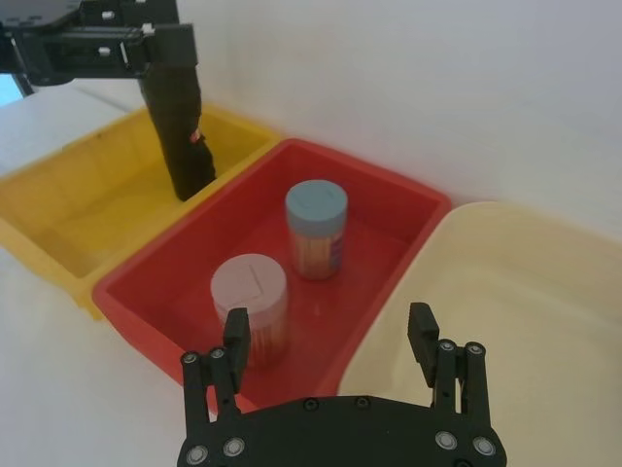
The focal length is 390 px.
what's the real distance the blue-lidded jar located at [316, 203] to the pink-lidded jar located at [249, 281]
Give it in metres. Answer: approx. 0.089 m
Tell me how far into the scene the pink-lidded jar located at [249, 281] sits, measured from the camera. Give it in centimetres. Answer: approx. 25.3 cm
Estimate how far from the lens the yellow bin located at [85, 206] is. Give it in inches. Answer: approx. 16.6 in
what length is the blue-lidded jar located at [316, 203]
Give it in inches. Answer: approx. 3.5 in
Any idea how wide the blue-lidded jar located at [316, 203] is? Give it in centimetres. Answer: approx. 4.3 cm
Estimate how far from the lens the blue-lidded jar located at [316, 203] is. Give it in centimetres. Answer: approx. 30.6 cm
